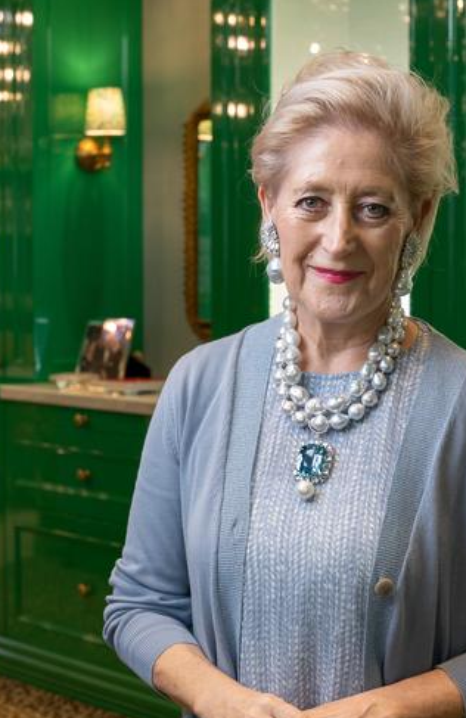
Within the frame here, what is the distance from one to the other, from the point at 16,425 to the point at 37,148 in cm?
94

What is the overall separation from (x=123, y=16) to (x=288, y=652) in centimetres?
429

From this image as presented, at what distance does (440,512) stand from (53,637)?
3.92 meters

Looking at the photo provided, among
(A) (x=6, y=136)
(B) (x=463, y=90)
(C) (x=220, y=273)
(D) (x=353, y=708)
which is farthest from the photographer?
(A) (x=6, y=136)

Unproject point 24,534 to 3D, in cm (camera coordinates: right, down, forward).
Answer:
(-70, 59, 543)

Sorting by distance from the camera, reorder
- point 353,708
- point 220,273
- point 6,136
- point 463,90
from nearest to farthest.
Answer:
point 353,708 < point 463,90 < point 220,273 < point 6,136

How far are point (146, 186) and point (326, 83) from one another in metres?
4.08

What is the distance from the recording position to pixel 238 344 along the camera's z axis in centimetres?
172

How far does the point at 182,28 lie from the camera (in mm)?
5462

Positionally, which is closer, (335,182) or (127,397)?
(335,182)

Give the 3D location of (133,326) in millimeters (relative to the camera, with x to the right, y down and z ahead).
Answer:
(-333, -109, 5344)

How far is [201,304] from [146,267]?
0.40m

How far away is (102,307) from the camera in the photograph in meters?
5.58

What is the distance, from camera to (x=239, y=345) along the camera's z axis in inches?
67.6

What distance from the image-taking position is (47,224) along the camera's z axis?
17.9 feet

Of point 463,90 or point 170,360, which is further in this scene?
point 170,360

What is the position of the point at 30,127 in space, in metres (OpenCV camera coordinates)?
(-0.69, -0.79, 5.39)

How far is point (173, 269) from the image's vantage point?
18.2ft

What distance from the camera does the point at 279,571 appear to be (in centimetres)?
157

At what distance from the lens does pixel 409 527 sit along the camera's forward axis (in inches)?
61.0

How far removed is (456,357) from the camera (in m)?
1.63

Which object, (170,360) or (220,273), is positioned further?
(170,360)

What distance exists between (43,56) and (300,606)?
4093mm
